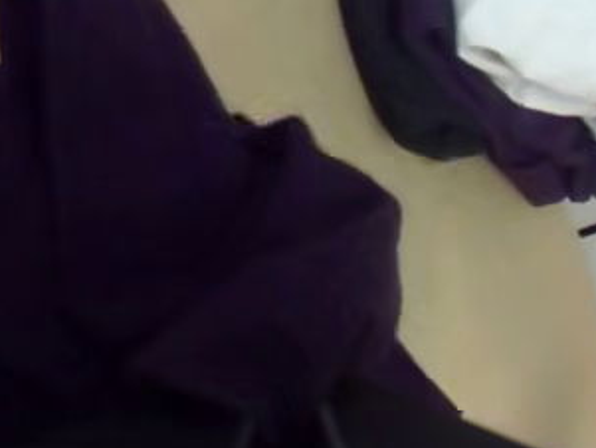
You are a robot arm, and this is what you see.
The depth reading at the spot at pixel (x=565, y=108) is 45.5 cm.
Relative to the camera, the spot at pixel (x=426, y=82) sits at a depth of 41.2 cm.
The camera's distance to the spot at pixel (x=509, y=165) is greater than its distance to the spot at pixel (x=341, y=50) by 8.1 cm.
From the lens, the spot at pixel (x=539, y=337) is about 50.0 cm away.
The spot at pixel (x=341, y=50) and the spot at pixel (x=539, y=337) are 26.5 cm apart.
